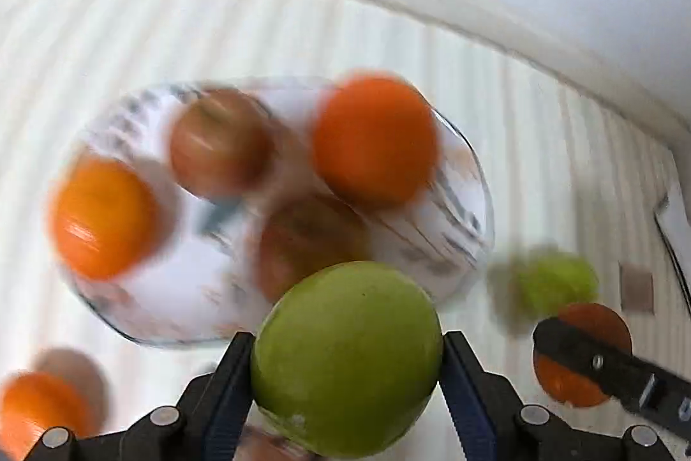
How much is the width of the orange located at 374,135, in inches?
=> Probably around 2.8 in.
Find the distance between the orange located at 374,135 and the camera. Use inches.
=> The orange located at 374,135 sits about 7.7 in away.
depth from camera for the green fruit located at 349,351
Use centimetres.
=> Approximately 10.4 cm.
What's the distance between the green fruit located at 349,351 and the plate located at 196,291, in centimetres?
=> Somewhere around 14.1 cm.
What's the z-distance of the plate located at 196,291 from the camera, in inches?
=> Its depth is about 8.4 in.
